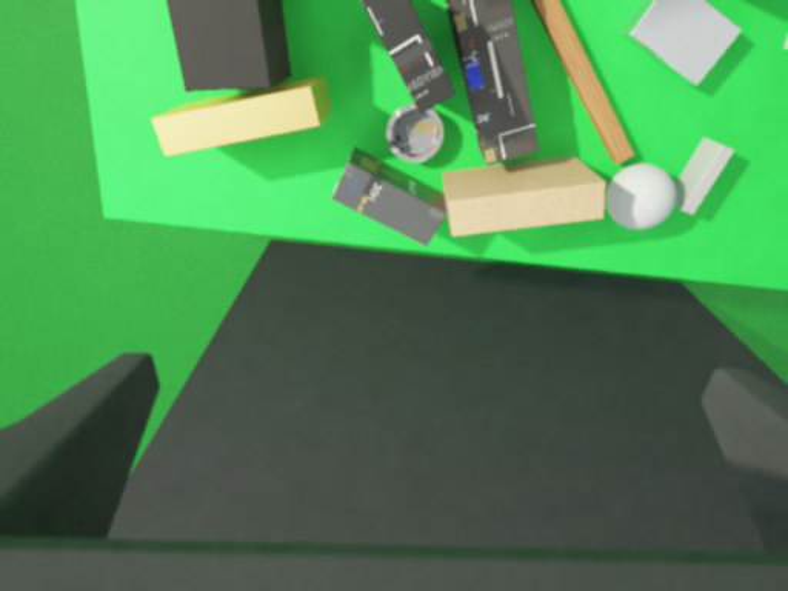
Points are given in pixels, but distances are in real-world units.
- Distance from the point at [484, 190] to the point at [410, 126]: 9.8 cm
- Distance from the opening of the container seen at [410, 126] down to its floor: 1.8 cm
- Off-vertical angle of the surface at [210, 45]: 90 deg
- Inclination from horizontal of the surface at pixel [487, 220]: 0 deg
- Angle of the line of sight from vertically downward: 27 deg
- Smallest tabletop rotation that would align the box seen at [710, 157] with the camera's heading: 19 deg
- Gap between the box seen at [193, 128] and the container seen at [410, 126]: 5.0 cm
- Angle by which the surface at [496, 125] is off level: 0 deg
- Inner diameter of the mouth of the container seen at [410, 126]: 4.0 cm
